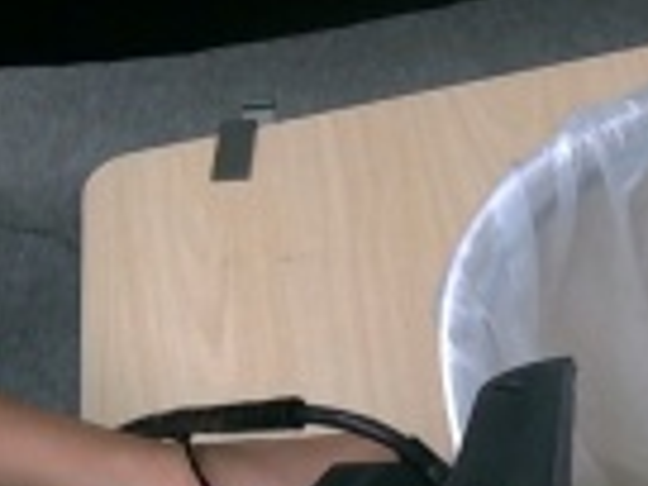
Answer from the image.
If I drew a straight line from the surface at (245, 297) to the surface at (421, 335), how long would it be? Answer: approx. 9.6 cm
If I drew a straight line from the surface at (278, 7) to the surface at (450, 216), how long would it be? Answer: approx. 90.4 cm
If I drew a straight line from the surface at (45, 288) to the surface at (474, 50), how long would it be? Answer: approx. 64.7 cm
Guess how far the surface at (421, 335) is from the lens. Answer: approx. 52.3 cm
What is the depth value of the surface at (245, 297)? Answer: approx. 56.1 cm
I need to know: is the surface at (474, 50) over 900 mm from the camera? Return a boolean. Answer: true
